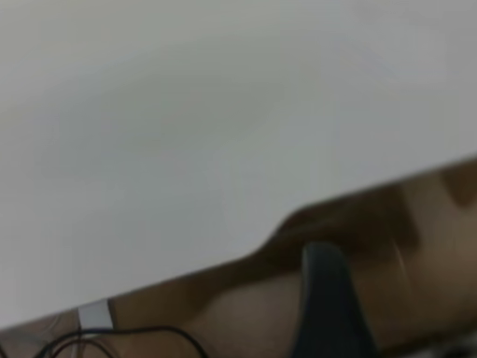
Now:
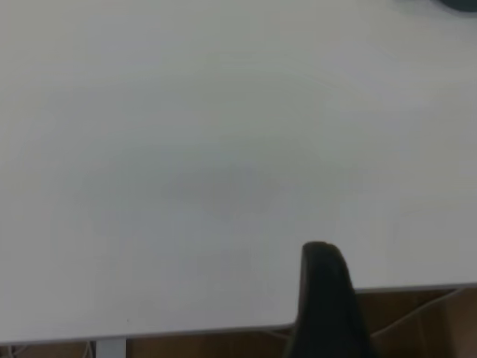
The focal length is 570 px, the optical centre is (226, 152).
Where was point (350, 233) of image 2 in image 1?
[290, 151]
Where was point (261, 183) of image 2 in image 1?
[191, 119]
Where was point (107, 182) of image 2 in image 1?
[27, 153]
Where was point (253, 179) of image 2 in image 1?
[181, 116]
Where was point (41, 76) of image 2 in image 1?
out of view
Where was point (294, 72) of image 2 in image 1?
out of view
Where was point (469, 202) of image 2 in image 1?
[402, 93]
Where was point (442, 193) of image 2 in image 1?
[374, 90]
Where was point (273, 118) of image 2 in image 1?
[190, 45]
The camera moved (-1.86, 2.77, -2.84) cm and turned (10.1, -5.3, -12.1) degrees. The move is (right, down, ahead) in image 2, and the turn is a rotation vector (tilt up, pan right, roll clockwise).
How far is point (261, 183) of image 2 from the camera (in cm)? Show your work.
In image 1: (191, 119)
Lens distortion: small
Without the rotation = (191, 119) rotated by (-10.1, 5.3, 12.1) degrees = (241, 218)
Shift in y = 218 - 183 = 35 px
Pixels from centre = 218 - 152 = 66 px
Depth = (focal length * move down - pixels from centre * move ahead) / shift = (570 * 2.77 - 66 * (-2.84)) / 35 = (1578.9 - (-187.44)) / 35 = 1766.34 / 35 = 50.5 cm
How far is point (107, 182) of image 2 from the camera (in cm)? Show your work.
In image 1: (27, 153)
Lens distortion: small
Without the rotation = (27, 153) rotated by (-10.1, 5.3, 12.1) degrees = (76, 217)
Shift in y = 217 - 182 = 35 px
Pixels from centre = 217 - 152 = 65 px
Depth = (focal length * move down - pixels from centre * move ahead) / shift = (570 * 2.77 - 65 * (-2.84)) / 35 = (1578.9 - (-184.6)) / 35 = 1763.5 / 35 = 50.4 cm
